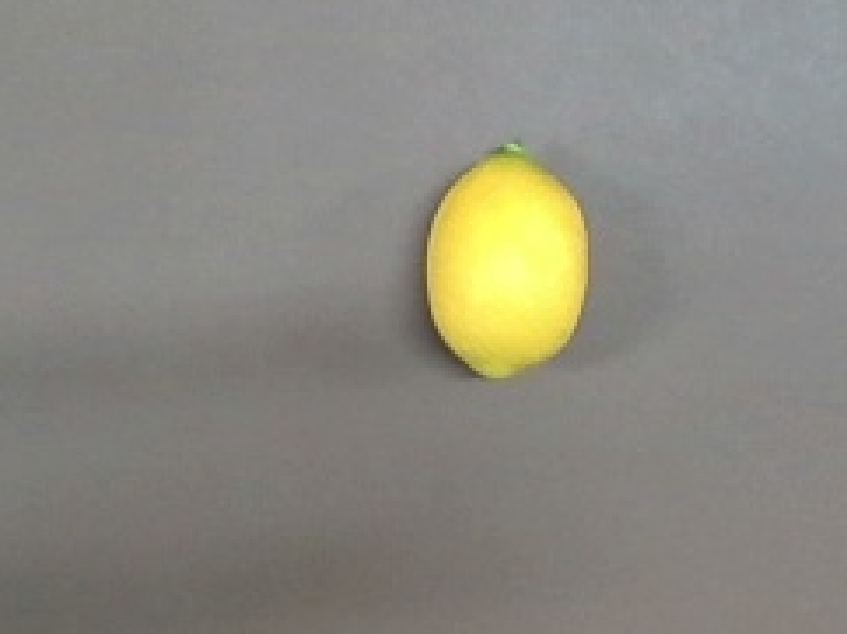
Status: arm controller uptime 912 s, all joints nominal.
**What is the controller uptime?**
The arm controller uptime is 912 s.

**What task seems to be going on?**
No action is visible, but the camera may be viewing a lone lemon before picking it up.

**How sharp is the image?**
Slightly blurry and grainy.

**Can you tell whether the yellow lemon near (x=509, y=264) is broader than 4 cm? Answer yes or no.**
yes

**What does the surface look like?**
It is a plain, mostly bare grey surface.

